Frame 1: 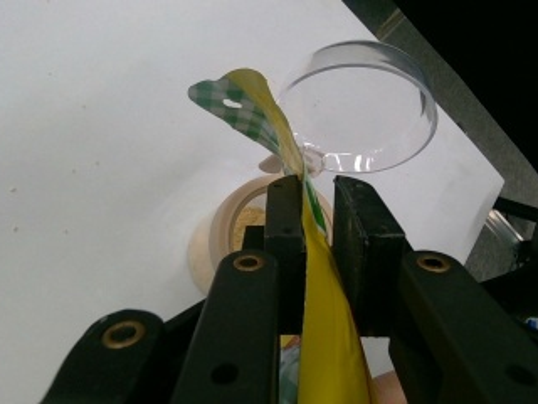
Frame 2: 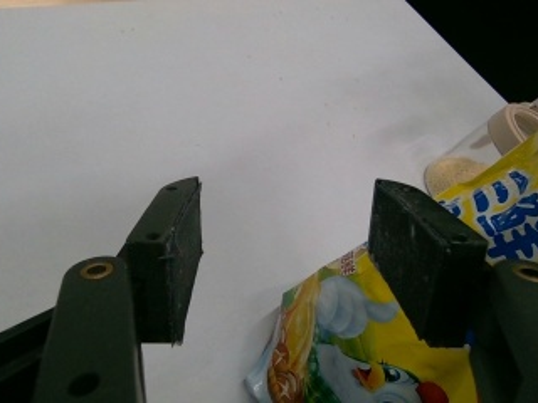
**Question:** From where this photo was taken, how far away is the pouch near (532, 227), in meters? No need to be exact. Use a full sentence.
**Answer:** In camera coordinates, the pouch near (532, 227) has a depth of 0.12 m.

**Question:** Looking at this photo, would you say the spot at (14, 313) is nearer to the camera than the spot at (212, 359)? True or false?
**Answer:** True

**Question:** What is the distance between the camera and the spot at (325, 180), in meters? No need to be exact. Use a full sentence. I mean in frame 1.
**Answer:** Measured from the camera, the spot at (325, 180) is 0.34 m away.

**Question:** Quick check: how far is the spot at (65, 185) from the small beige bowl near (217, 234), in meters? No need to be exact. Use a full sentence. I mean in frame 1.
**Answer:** The Euclidean distance from the spot at (65, 185) to the small beige bowl near (217, 234) measures 0.13 m.

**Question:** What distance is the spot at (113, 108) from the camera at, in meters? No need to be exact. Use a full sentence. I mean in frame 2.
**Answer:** The camera is separated from the spot at (113, 108) by 0.25 m.

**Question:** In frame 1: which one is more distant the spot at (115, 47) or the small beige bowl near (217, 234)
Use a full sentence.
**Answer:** Of the spot at (115, 47) and the small beige bowl near (217, 234), the camera is farther from the spot at (115, 47).

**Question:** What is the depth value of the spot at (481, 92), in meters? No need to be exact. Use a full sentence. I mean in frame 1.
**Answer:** The distance between the lens and the spot at (481, 92) is 1.02 m.

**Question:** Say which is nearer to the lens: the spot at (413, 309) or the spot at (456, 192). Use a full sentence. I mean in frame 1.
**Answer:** Of the two, the spot at (413, 309) and the spot at (456, 192), the one nearest the camera is the spot at (413, 309).

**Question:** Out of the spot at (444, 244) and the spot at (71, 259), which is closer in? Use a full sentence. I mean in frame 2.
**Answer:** Looking at the spot at (444, 244) and the spot at (71, 259), the camera sits closer to the spot at (444, 244).

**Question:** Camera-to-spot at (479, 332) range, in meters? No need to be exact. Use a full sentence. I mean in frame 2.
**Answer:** The spot at (479, 332) is at a depth of 0.07 m.

